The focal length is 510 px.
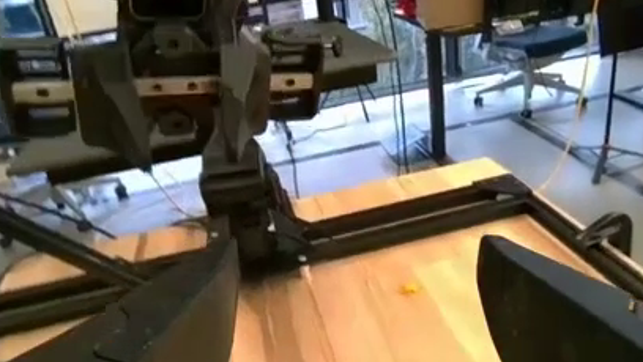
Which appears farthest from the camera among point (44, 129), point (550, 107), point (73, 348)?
point (550, 107)

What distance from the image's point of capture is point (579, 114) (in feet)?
10.148

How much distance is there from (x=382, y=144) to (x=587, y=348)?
9.806ft

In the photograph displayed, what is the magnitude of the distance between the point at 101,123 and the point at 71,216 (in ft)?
8.838

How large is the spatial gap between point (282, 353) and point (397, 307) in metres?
0.134

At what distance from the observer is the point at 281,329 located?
1.822 ft

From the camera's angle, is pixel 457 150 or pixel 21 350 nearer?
pixel 21 350

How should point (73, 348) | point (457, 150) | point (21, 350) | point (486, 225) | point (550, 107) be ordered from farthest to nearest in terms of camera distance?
1. point (550, 107)
2. point (457, 150)
3. point (486, 225)
4. point (21, 350)
5. point (73, 348)

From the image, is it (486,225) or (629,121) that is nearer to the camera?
(486,225)

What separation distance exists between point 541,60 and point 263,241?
3.149 m

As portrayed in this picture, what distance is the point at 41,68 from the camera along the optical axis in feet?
0.911

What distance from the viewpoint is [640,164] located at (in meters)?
2.511

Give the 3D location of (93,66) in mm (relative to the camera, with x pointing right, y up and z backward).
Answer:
(-119, 60, -264)

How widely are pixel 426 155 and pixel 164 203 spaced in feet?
4.728

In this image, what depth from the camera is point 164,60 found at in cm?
29.6

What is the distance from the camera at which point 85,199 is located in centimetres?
291.8

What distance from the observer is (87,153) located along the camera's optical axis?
0.971 meters

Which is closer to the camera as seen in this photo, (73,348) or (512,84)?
(73,348)

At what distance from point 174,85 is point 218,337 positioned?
9.45 inches

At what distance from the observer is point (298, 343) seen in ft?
1.748

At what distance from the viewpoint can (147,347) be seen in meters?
0.062

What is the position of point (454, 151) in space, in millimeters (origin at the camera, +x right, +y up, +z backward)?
(747, 165, -2877)

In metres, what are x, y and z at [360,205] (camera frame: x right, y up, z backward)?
(0.057, -0.036, -0.762)
